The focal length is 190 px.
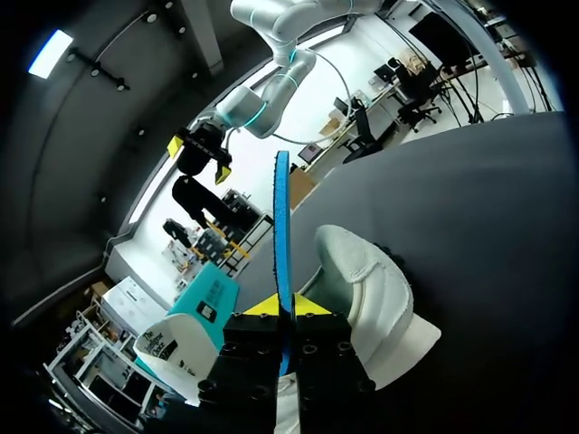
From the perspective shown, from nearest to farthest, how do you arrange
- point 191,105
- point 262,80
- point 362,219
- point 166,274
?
point 362,219, point 191,105, point 262,80, point 166,274

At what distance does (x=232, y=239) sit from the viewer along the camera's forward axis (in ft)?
8.89

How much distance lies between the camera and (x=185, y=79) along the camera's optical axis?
86.15 inches

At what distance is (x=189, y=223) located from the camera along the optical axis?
3.12 meters

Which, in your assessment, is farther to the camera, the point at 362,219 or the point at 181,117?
the point at 181,117

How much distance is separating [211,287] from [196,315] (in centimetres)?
16.1

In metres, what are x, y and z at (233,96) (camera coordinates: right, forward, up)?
(-0.145, 0.417, 0.336)

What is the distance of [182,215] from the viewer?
3090 millimetres

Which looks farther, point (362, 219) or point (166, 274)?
point (166, 274)

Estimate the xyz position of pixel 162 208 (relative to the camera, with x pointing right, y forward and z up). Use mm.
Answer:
(-2371, 3050, 254)

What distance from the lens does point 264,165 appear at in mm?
3092

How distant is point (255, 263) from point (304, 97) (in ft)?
11.04

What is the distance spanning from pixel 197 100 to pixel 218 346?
11.236 feet

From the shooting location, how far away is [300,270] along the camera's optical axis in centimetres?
38.9

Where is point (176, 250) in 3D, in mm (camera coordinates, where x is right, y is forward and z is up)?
(-2087, 3139, -530)

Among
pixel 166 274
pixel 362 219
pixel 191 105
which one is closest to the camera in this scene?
pixel 362 219

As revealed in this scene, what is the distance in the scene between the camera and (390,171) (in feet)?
1.22

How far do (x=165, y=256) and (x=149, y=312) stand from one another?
121.9 centimetres

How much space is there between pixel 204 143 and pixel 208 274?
0.44 meters

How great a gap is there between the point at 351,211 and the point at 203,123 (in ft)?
1.29

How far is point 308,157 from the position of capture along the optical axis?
9.629 feet

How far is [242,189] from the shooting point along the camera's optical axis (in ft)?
10.20
